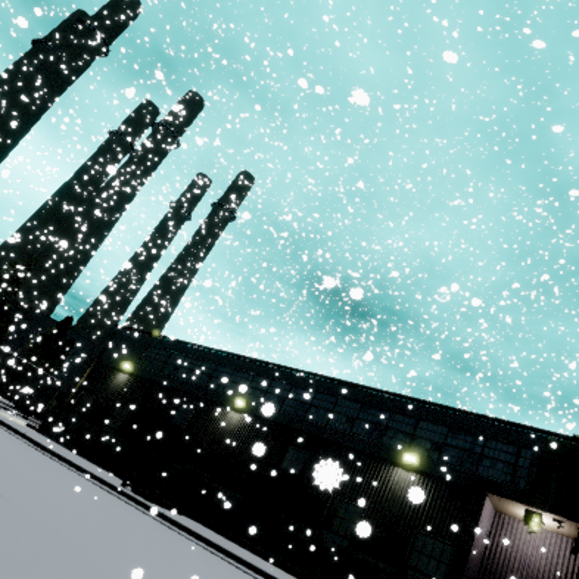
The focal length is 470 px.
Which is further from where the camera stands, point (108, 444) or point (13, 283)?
point (13, 283)

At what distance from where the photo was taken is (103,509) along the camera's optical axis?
12143 mm

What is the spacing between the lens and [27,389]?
32.3 feet

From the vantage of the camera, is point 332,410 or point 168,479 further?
point 168,479

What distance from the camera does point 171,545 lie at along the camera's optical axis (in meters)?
11.4

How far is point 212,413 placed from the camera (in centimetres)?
2338

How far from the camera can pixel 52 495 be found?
10.3 metres

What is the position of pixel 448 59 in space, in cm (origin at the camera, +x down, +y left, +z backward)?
(-197, -140, -420)

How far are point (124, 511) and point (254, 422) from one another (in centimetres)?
881

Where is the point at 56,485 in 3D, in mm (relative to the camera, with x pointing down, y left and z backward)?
(5124, 5934, -12202)

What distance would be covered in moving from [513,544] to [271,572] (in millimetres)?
8663

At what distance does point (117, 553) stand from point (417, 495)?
548 centimetres

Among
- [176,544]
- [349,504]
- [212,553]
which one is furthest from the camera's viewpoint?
[349,504]

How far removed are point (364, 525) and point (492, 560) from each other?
13.9 metres

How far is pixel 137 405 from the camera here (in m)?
26.3

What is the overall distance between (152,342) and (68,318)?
4807 cm

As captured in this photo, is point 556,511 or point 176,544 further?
point 556,511

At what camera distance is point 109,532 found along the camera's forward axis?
30.0 feet

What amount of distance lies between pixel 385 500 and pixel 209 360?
1269 cm

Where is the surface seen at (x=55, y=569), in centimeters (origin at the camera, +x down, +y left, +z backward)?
(316, 259, -521)

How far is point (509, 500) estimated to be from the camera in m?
14.4

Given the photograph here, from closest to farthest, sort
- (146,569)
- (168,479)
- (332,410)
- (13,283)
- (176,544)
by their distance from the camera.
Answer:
(146,569) → (176,544) → (332,410) → (168,479) → (13,283)

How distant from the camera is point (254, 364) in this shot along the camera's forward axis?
79.3ft
